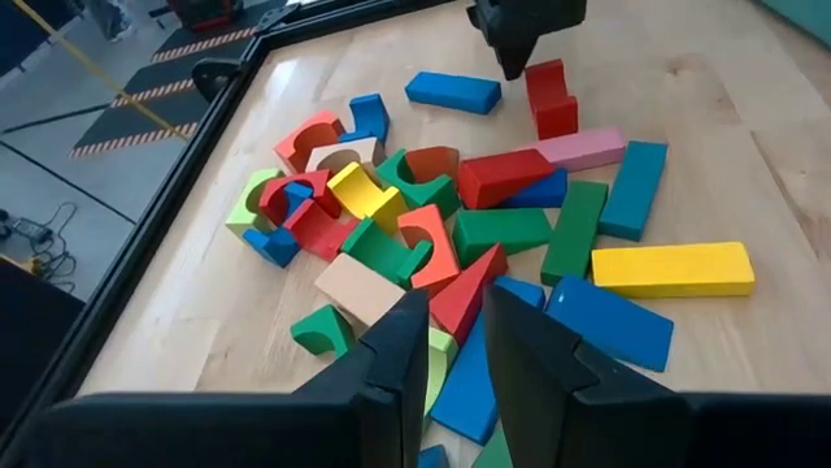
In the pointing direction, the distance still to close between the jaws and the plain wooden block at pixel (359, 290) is 136 mm.
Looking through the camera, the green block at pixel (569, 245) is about 251 mm away.
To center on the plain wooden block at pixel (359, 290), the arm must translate left.
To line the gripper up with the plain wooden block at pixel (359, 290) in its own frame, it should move 47 mm left and 63 mm down.
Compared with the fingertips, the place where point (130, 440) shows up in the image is lower.
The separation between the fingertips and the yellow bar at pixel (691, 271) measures 173 mm.
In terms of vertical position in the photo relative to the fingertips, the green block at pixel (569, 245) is further up.
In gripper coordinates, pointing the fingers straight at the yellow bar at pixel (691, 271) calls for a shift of 133 mm right and 36 mm down.
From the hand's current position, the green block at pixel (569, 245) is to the right.
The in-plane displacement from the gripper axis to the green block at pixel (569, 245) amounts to 79 mm right and 34 mm down.
